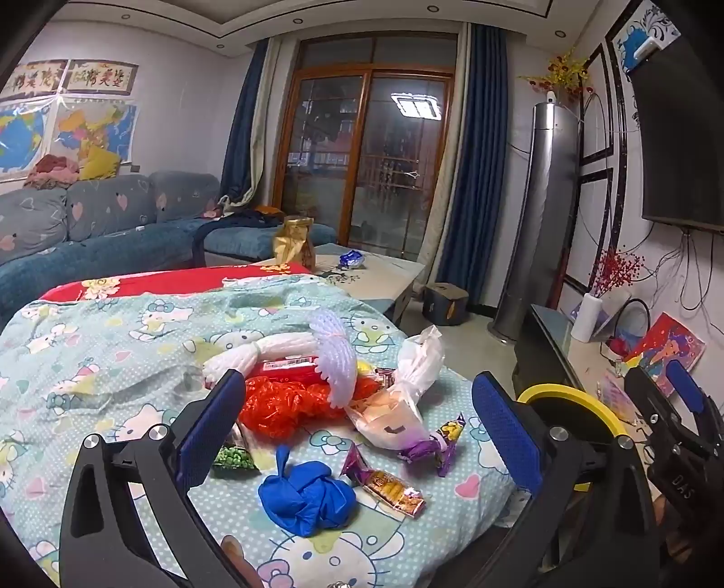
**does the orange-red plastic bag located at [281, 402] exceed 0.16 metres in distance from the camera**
yep

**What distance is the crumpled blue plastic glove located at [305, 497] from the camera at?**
0.16 metres

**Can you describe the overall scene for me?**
This is a living room with a blue sofa, maps on the wall, and sliding glass doors between dark blue curtains. In front is a surface covered with a Hello Kitty cloth, holding a pile of plastic bags and snack wrappers. A wall-mounted screen and a tall silver cylindrical unit are on the right.

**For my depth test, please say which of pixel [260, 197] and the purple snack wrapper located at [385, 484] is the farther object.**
pixel [260, 197]

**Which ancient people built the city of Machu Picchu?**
The Inca

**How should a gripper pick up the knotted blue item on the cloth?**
Close gently around the bunched middle and lift straight up, since it looks soft and crumpled.

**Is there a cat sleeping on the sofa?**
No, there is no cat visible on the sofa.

